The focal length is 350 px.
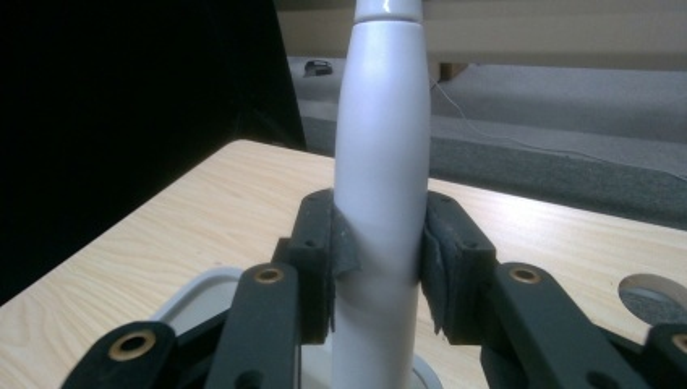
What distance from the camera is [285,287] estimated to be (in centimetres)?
6.6

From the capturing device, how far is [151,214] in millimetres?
452

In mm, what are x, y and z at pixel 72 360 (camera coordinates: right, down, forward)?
(-237, 146, 306)

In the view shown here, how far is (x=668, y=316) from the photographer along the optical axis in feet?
0.869

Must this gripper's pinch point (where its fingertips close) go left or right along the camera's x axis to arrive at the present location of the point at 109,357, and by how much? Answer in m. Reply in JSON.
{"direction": "left", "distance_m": 0.045}

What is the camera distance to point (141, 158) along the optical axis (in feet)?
2.898

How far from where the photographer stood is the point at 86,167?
758 mm

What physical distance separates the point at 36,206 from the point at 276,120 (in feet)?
2.319

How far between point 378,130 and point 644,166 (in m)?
1.465

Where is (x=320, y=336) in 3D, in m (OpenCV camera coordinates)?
(-0.005, 0.031, 0.076)

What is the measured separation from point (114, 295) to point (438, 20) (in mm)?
1311

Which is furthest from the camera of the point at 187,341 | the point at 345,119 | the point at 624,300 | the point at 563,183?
the point at 563,183

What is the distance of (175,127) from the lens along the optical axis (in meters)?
0.960

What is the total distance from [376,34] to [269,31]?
101.9 centimetres

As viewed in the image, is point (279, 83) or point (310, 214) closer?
point (310, 214)

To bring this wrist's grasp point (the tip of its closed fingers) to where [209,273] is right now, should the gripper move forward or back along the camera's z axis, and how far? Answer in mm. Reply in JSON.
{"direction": "forward", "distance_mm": 221}

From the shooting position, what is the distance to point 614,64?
44.23 inches

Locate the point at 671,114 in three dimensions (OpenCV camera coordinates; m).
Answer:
(1.265, -0.308, 1.348)

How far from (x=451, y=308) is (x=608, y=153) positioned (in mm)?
1488

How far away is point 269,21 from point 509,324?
3.476 feet

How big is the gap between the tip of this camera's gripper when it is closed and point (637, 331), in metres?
0.255

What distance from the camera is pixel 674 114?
1345 millimetres

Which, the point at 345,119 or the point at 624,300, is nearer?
the point at 345,119

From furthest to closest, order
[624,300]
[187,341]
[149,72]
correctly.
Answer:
[149,72] > [624,300] > [187,341]

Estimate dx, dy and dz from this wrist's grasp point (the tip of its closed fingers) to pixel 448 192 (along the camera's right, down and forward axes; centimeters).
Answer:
(10.7, -0.9, 27.6)

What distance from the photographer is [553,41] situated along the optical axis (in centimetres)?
115.3

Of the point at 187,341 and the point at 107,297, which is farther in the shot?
the point at 107,297
